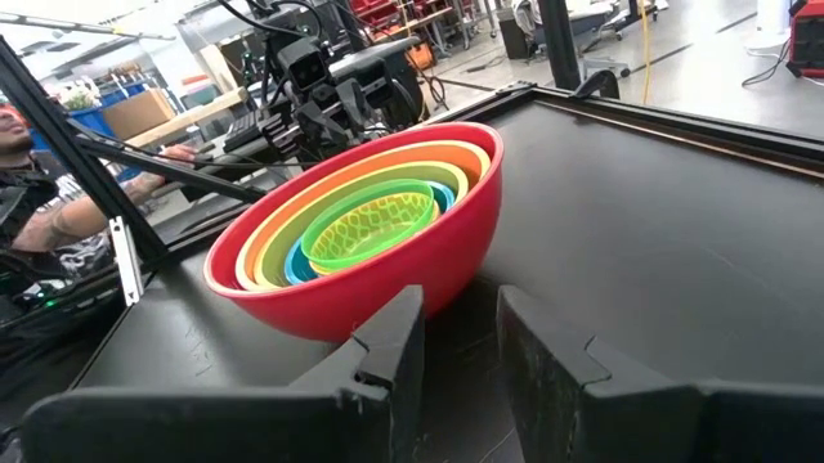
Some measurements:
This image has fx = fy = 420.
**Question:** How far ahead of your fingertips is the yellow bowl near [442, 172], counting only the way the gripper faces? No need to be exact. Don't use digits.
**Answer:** twenty-seven centimetres

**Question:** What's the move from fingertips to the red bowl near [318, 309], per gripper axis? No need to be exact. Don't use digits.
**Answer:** seven centimetres to the left; eight centimetres down; twelve centimetres forward

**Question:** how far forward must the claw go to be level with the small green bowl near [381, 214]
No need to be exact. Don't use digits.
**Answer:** twenty-nine centimetres

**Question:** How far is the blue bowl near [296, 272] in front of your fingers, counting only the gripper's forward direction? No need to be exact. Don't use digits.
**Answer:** twenty-two centimetres

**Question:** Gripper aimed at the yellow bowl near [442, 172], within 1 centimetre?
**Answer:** no

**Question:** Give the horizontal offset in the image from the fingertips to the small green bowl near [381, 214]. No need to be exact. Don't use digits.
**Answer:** four centimetres to the left

